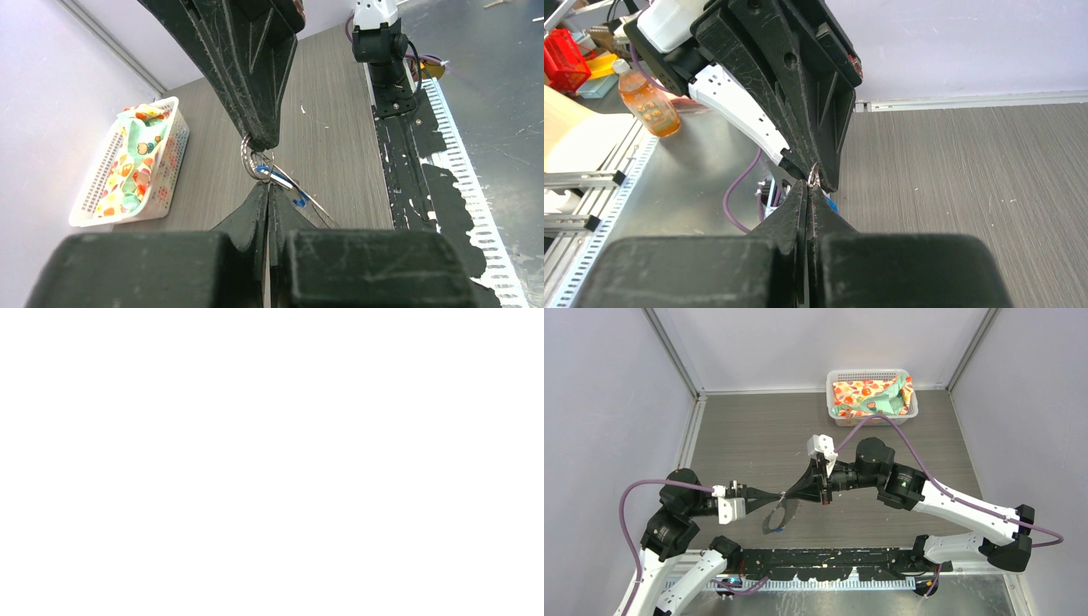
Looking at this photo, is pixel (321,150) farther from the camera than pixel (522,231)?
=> Yes
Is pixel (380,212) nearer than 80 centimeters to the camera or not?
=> Yes
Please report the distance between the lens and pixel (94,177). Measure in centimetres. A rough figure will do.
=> 75 centimeters
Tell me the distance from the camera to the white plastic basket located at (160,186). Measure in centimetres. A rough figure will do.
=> 65 centimeters
